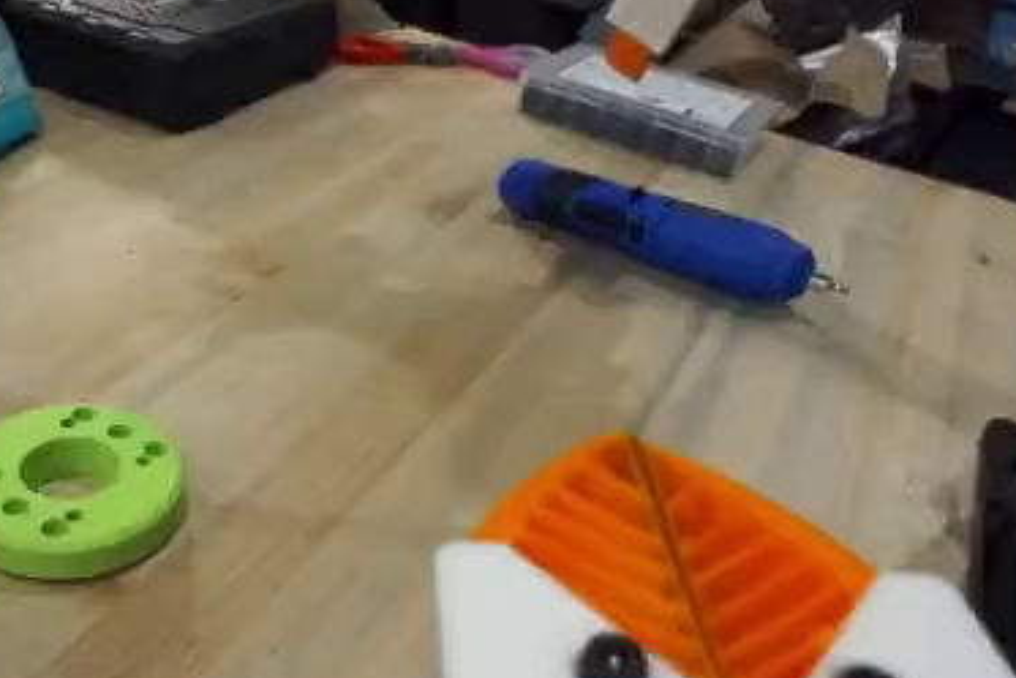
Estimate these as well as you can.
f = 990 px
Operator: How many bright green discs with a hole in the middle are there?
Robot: There is one bright green disc with a hole in the middle.
Operator: Please report the distance between the lens and the black case at pixel <181, 36>. Measure in cm. Reply in plain English.
Robot: The depth of the black case at pixel <181, 36> is 69.2 cm.
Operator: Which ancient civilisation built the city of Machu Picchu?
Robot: Machu Picchu was built by the Inca civilisation.
Operator: How long is the blue cylindrical electric screwdriver at pixel <657, 230> (cm)? Reply in plain English.
Robot: The longest side of the blue cylindrical electric screwdriver at pixel <657, 230> is approximately 22.6 cm.
Operator: The blue cylindrical electric screwdriver at pixel <657, 230> width (cm)? Reply in plain English.
Robot: A grasp on the blue cylindrical electric screwdriver at pixel <657, 230> requires a jaw opening of about 4.5 cm.
Operator: What's the camera's distance to the pale wooden table at pixel <317, 368> (cm)? Reply in plain English.
Robot: The distance between the camera and the pale wooden table at pixel <317, 368> comes out to 50.1 cm.
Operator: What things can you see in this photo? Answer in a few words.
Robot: Wooden table, blue power tool, green ring, black case, grey box, orange gripper fingers
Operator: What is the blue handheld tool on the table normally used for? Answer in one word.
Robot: Screwdriving
